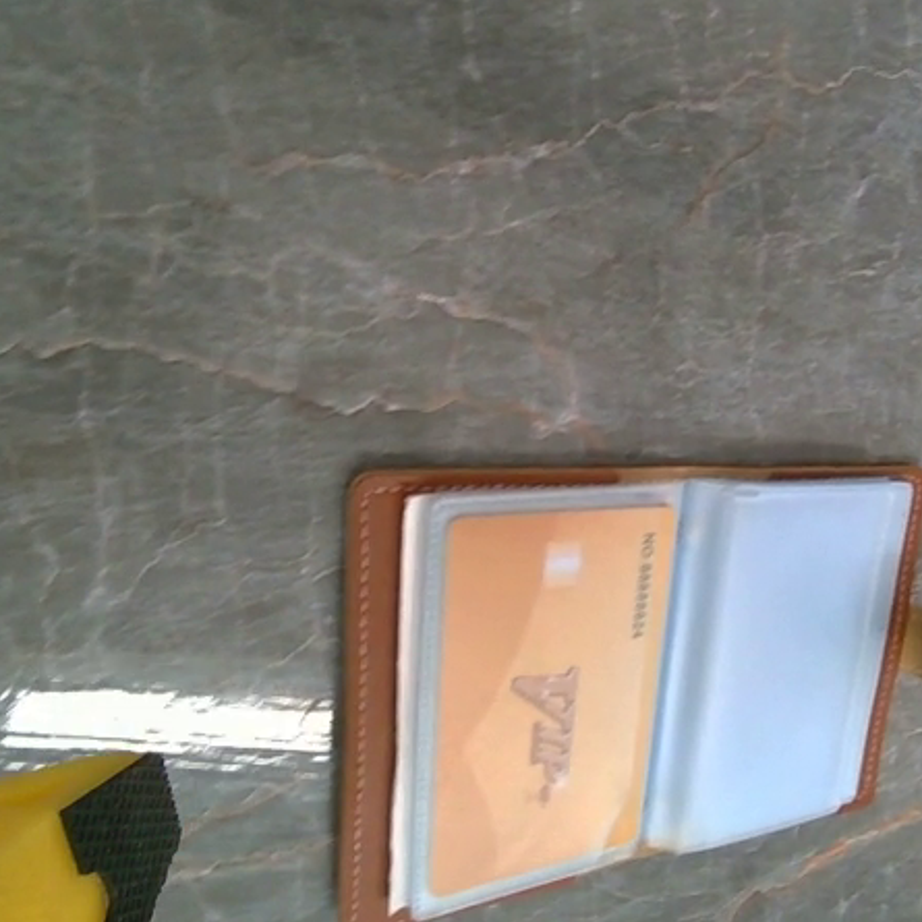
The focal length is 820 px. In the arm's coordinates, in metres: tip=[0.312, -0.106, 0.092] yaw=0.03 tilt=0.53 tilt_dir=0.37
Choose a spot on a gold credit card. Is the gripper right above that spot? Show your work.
Gold credit card: pixel (554, 603)
Where the gripper would land: (383, 580)
Offset right in the image ≈ 0.035 m
Offset up in the image ≈ -0.010 m
Image right, in the arm's axes = (cos(yaw), sin(yaw)) = (cos(0.03), sin(0.03)) = (1.000, 0.030)
Image up, in the arm's axes = (-sin(yaw), cos(yaw)) = (-0.030, 1.000)
Move = offset right · image right + offset up · image up = 0.035 · (1.000, 0.030) + (-0.010) · (-0.030, 1.000) = (0.035, -0.009) m
Target = tip + move = (0.312, -0.106) + (0.035, -0.009) = (0.347, -0.115) m
Distance to move = √(0.035² + (-0.009)²) = 0.036 m
Lined up (within 0.02 m)? 0.036 ≥ 0.02, so no
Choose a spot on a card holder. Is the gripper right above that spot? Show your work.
Card holder: pixel (742, 713)
Where the gripper would land: (383, 580)
Offset right in the image ≈ 0.086 m
Offset up in the image ≈ -0.051 m
Image right, in the arm's axes = (cos(yaw), sin(yaw)) = (cos(0.03), sin(0.03)) = (1.000, 0.030)
Image up, in the arm's axes = (-sin(yaw), cos(yaw)) = (-0.030, 1.000)
Move = offset right · image right + offset up · image up = 0.086 · (1.000, 0.030) + (-0.051) · (-0.030, 1.000) = (0.088, -0.048) m
Target = tip + move = (0.312, -0.106) + (0.088, -0.048) = (0.400, -0.154) m
Distance to move = √(0.088² + (-0.048)²) = 0.100 m
Lined up (within 0.02 m)? 0.100 ≥ 0.02, so no
